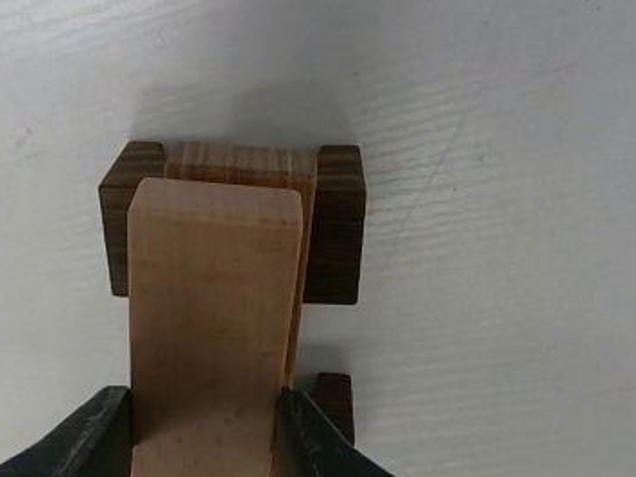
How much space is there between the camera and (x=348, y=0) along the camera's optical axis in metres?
0.17

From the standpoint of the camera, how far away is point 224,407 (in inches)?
5.37

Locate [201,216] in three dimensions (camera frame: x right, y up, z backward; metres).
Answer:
(-0.020, 0.004, -0.119)

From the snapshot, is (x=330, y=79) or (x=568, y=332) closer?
(x=330, y=79)

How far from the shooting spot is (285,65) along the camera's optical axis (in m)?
0.17

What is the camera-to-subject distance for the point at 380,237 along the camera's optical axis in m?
0.19

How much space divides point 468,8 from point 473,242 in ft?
0.19

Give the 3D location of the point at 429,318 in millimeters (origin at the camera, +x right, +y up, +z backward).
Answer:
(31, -23, -205)

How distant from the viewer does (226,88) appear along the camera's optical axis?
17.6 centimetres

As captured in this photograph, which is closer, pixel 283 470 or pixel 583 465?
pixel 283 470

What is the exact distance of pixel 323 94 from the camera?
0.18m

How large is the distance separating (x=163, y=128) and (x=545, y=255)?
0.348 feet

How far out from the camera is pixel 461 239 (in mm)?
194

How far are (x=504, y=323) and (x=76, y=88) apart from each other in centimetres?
13.3

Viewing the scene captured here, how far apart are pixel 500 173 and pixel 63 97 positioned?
0.367ft

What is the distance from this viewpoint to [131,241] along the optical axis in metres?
0.12

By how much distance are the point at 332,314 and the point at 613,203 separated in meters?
0.08

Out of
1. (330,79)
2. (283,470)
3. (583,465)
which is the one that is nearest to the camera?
(283,470)

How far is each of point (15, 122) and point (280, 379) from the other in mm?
102

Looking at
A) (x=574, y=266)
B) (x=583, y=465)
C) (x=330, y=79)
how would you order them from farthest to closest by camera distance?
(x=583, y=465)
(x=574, y=266)
(x=330, y=79)

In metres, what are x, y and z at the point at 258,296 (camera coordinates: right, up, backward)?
(-0.011, -0.010, -0.125)

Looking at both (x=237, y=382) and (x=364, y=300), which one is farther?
(x=364, y=300)

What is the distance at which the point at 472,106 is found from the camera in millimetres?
179
